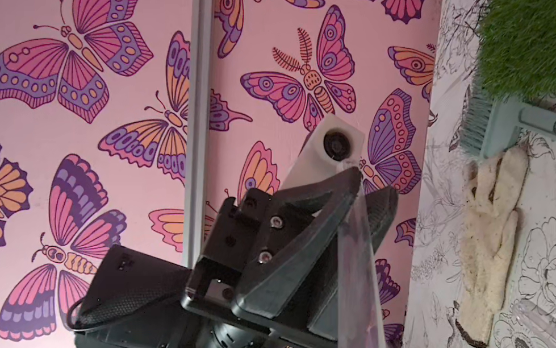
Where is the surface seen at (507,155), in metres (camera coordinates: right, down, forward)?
(0.235, -0.020, 0.356)

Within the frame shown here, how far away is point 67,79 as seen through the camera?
29.26 inches

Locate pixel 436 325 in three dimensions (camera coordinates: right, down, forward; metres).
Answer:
(0.232, 0.208, 0.511)

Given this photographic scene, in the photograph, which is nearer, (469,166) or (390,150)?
(469,166)

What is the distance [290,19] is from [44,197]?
50.5cm

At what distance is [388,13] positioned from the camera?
0.717 m

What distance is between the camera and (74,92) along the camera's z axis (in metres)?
0.744

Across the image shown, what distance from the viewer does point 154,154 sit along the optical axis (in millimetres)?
745

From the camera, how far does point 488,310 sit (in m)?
0.367

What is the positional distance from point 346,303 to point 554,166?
0.298 meters

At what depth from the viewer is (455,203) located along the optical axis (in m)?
0.494

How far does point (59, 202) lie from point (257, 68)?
39.8 cm

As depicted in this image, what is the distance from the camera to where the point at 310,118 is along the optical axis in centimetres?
73.0

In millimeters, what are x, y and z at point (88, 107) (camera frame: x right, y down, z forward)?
(-299, -95, 744)

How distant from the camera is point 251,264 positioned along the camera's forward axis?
198 millimetres

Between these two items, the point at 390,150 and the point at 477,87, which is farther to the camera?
the point at 390,150

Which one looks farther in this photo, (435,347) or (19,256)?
(19,256)

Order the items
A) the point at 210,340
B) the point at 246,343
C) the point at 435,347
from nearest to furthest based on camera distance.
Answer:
the point at 246,343 < the point at 210,340 < the point at 435,347

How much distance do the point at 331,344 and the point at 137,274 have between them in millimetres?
133

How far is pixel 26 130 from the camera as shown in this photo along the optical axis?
2.461 ft

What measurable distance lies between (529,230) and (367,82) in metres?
0.454

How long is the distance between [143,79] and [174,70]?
2.05 inches

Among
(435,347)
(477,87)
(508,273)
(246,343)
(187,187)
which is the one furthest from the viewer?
(187,187)
